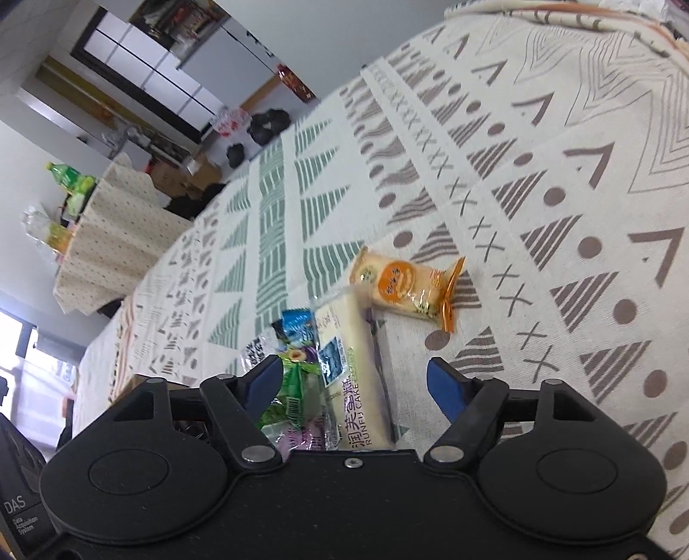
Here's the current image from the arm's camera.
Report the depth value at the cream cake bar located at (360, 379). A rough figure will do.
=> Its depth is about 8 inches.
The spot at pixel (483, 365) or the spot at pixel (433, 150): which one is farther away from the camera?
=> The spot at pixel (433, 150) sits farther back.
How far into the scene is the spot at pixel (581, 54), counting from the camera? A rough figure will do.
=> 7 inches, roughly.
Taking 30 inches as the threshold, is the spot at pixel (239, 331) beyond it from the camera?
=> no
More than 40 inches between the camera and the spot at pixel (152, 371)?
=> no
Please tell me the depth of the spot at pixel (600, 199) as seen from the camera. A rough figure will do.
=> Close to 6 inches.
